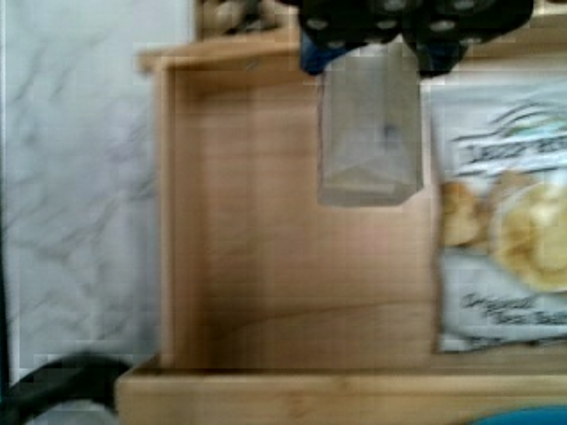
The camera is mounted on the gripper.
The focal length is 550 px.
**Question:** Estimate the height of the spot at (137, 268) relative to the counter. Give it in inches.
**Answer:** 0.0 inches

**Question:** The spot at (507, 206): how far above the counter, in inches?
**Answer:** 2.4 inches

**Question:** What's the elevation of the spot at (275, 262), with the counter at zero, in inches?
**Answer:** 1.0 inches

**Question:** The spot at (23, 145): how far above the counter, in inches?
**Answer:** 0.0 inches

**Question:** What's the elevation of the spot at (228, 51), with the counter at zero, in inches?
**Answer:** 4.5 inches

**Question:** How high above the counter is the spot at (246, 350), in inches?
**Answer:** 1.0 inches

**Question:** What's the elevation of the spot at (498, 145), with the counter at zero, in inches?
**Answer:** 2.1 inches

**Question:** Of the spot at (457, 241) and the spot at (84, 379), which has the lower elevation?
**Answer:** the spot at (84, 379)

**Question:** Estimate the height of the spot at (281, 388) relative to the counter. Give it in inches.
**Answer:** 4.9 inches

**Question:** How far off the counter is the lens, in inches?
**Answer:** 17.7 inches

